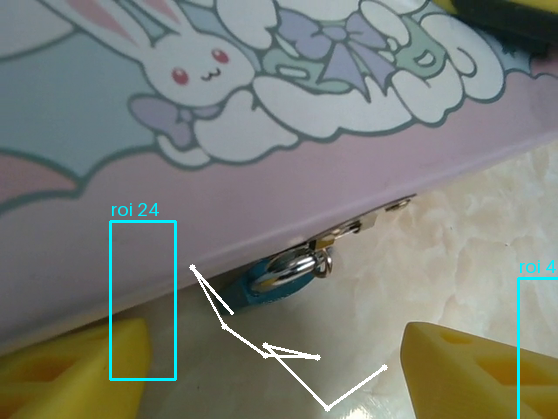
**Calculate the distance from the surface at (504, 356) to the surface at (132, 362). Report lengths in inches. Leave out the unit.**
3.3

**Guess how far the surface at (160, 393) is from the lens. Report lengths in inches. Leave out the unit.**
3.7

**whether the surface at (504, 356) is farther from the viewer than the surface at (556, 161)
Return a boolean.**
false

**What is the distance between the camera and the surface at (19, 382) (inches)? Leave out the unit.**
2.4

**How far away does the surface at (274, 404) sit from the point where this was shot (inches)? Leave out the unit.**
4.1

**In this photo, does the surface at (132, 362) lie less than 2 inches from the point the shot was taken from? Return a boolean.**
false

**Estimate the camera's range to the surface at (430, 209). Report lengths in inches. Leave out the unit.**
6.1

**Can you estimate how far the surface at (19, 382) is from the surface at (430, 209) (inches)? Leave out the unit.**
6.1

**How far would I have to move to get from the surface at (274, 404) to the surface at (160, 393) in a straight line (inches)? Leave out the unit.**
1.3

